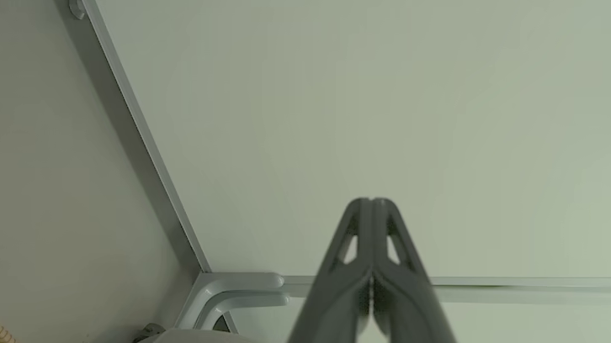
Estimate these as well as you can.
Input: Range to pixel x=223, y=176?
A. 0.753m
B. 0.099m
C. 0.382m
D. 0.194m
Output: A. 0.753m
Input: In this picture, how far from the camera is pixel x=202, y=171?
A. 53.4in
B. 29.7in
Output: B. 29.7in
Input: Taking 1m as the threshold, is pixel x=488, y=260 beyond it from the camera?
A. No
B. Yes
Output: A. No
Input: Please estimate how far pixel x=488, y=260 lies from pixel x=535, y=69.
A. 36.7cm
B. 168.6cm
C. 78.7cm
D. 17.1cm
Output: A. 36.7cm
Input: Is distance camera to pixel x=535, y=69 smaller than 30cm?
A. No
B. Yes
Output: A. No
